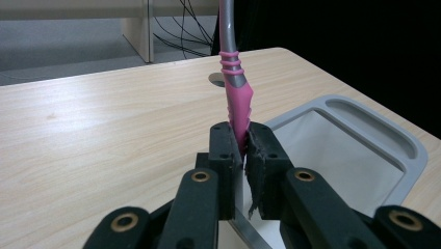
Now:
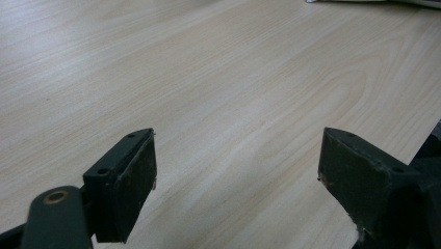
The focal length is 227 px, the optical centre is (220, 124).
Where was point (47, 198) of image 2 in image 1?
on the gripper
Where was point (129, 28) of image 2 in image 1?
out of view
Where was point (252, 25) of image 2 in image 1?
out of view
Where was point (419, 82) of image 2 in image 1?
out of view
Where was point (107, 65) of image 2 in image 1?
out of view
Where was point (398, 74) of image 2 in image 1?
out of view
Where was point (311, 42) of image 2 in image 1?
out of view
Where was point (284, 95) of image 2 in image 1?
out of view
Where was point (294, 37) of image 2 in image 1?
out of view
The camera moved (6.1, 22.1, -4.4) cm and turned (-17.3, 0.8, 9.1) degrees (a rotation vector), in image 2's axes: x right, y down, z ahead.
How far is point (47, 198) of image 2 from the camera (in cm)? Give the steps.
In image 1: it moves with the camera, so can't triangulate
Estimated depth ≈ 6.0 cm
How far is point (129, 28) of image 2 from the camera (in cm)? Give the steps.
In image 1: out of view, so can't triangulate
Estimated depth ≈ 19.1 cm
